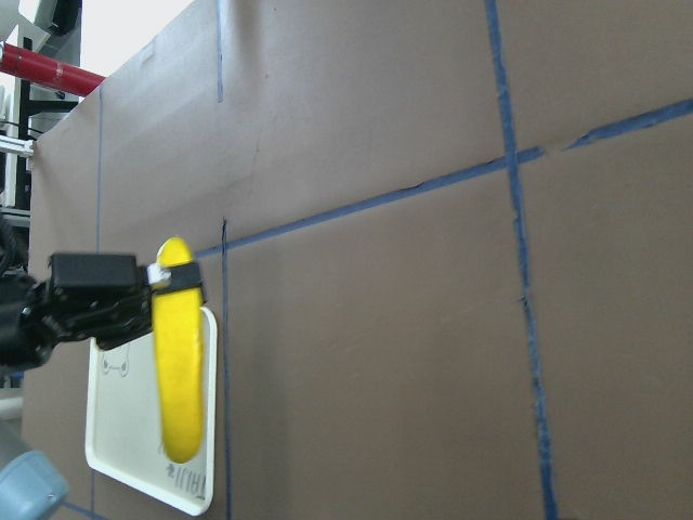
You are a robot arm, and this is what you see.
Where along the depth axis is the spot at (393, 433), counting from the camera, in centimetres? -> 46.2 cm
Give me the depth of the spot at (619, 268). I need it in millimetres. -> 349 mm
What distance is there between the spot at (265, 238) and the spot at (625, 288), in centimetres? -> 39.5 cm
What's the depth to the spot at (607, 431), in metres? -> 0.345 m
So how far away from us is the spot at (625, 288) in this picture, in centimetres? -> 34.5 cm
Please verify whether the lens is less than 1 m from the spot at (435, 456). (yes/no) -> Yes
